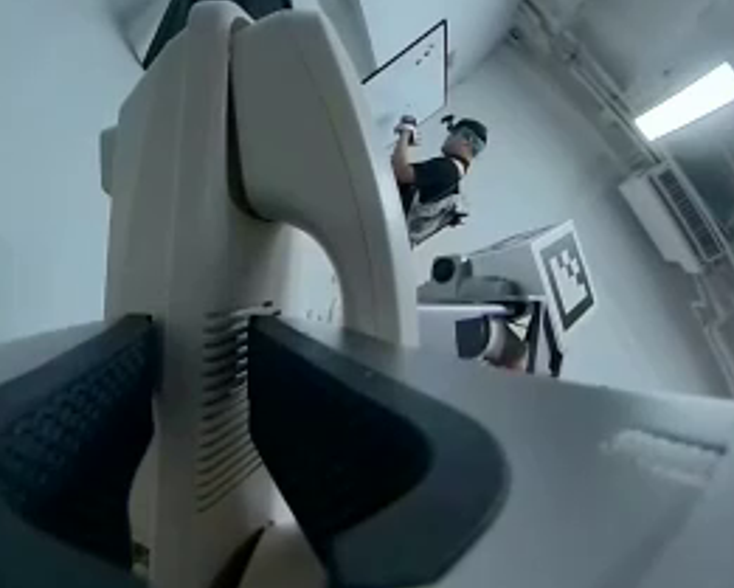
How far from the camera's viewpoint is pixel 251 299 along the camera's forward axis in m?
0.123

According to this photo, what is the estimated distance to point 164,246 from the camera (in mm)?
106

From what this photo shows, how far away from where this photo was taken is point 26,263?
28.7cm

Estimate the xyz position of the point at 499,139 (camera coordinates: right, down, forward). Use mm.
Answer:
(1435, -1491, 4434)

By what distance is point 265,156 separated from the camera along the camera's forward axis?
4.31 inches

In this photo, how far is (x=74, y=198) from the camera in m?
0.378

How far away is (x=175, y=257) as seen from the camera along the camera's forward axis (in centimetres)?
10.7

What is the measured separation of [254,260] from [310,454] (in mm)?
53

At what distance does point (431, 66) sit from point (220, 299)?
2.460 m

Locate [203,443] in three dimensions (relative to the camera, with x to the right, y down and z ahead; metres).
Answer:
(-0.043, 0.045, 0.123)

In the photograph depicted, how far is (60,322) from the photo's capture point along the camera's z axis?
1.003 feet

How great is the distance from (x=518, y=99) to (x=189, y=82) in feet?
16.464

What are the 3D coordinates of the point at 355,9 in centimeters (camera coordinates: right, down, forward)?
(3.5, -143.0, 192.6)

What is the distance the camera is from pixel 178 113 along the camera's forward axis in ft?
0.323

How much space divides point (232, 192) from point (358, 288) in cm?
4.3

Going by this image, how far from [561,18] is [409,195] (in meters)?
2.522

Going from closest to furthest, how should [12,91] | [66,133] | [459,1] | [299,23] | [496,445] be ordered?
[496,445] → [299,23] → [12,91] → [66,133] → [459,1]

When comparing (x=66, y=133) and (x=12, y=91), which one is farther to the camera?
(x=66, y=133)

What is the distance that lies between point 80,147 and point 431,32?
6.294 feet

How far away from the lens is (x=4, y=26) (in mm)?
330

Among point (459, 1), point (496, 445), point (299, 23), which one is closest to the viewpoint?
point (496, 445)

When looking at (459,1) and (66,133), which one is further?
(459,1)

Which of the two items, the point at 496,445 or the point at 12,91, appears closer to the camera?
the point at 496,445
